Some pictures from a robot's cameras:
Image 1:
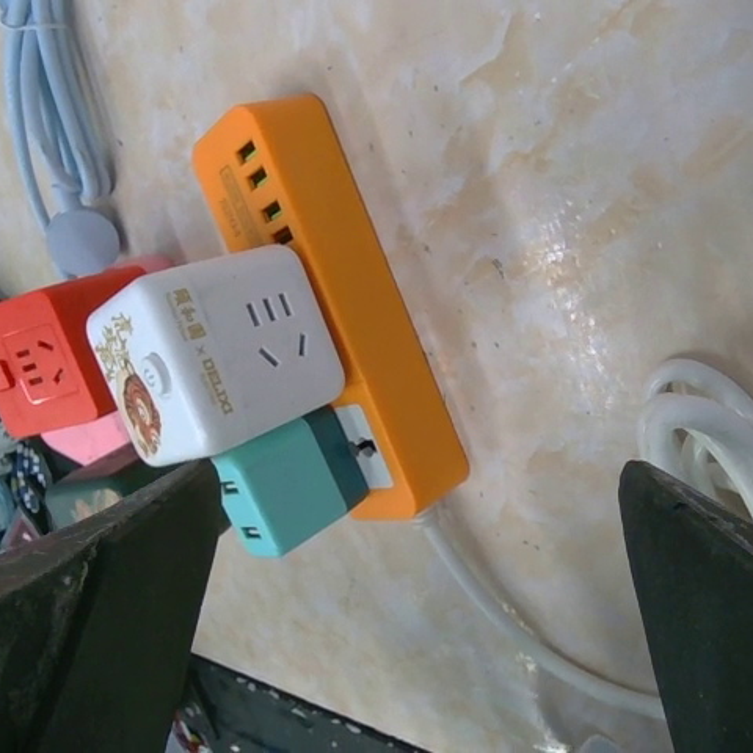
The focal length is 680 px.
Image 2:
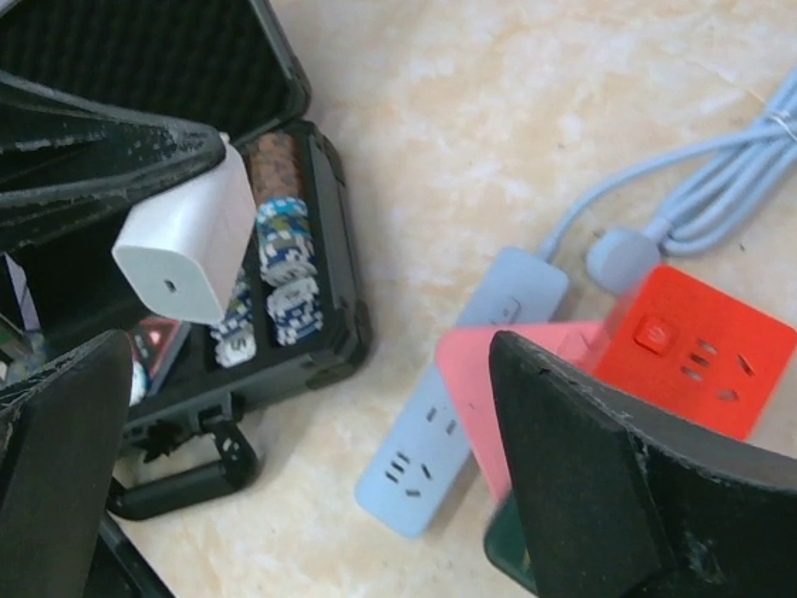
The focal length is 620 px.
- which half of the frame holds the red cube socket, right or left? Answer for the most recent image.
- Right
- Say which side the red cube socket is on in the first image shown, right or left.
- Left
